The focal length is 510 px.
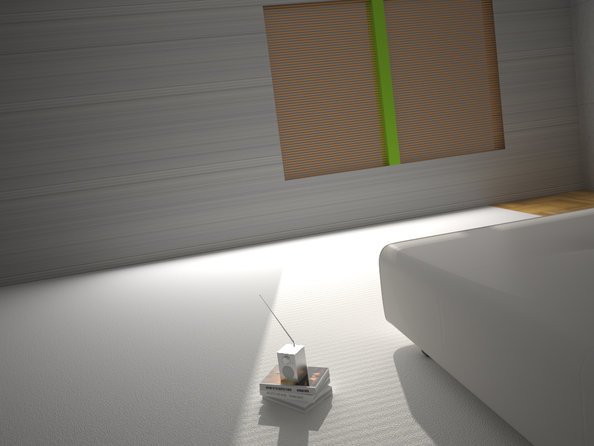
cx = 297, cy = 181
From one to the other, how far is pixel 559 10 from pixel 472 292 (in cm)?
578

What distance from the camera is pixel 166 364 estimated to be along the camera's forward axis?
283 centimetres

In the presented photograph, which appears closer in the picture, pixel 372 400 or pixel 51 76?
pixel 372 400

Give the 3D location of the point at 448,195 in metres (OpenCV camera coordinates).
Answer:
(1.84, 0.16, 6.22)

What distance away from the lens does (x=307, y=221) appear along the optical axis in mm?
5868

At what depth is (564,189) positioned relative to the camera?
258 inches

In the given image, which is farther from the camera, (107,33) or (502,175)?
(502,175)

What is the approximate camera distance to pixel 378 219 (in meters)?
6.05

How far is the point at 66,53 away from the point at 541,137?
18.4ft

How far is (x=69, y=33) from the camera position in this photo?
521 centimetres

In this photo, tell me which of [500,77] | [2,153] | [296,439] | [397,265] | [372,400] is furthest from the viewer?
[500,77]

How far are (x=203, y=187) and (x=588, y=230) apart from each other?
12.9 ft

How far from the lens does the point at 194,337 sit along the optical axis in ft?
10.4

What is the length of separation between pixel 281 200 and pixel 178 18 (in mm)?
2251

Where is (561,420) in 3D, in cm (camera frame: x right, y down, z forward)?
(74, 67, 144)

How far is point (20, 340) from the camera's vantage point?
3531mm

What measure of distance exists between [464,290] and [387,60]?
14.5 feet

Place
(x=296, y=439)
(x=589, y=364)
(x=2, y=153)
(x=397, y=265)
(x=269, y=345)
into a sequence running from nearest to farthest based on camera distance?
1. (x=589, y=364)
2. (x=296, y=439)
3. (x=397, y=265)
4. (x=269, y=345)
5. (x=2, y=153)

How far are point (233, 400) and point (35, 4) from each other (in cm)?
457

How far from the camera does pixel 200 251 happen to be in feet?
18.5

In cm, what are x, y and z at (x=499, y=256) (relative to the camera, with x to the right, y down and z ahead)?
(89, 33, 226)

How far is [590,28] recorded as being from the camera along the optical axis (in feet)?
20.2

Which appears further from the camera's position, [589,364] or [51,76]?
[51,76]
